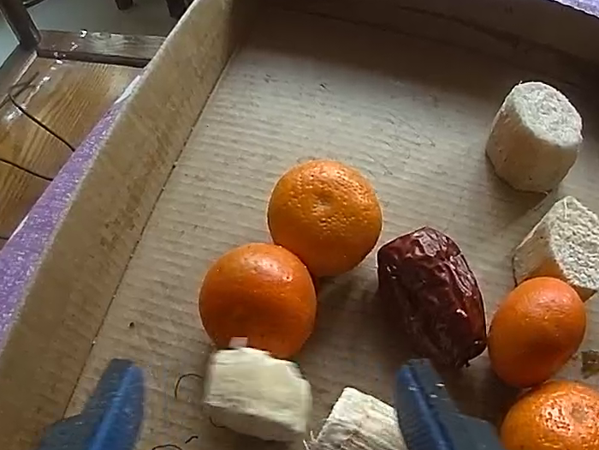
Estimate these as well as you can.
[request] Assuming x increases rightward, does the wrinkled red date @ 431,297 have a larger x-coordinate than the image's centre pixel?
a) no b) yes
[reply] b
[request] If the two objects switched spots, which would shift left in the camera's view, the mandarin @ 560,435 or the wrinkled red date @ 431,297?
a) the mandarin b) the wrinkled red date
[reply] a
